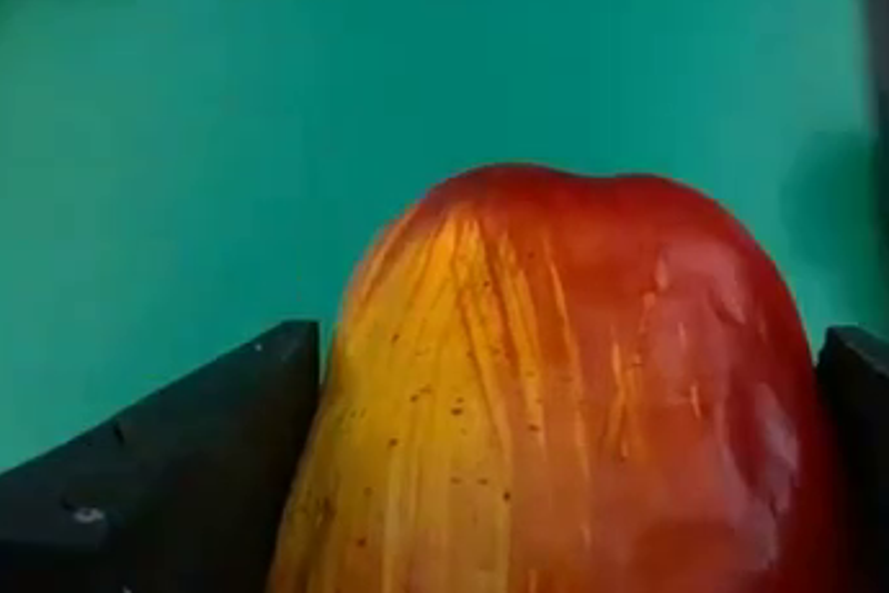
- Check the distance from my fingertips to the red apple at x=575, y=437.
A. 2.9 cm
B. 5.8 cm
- A
